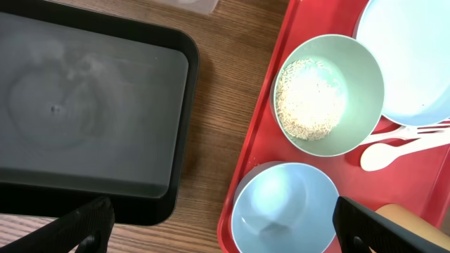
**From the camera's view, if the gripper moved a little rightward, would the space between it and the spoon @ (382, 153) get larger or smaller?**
Smaller

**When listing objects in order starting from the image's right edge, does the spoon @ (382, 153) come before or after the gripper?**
Before

